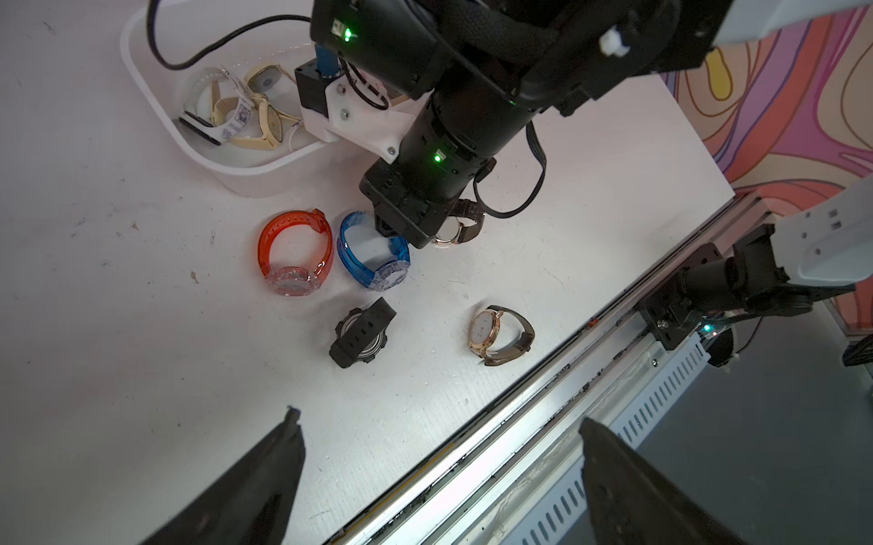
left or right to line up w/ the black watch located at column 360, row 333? left
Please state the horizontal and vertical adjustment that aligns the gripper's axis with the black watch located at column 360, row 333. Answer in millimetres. left: 60mm, down: 62mm
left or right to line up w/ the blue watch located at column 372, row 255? left
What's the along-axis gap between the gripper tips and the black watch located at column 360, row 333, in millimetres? 128mm
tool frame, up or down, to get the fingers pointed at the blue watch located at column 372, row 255 down
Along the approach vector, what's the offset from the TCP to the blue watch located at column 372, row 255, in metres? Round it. 0.23m
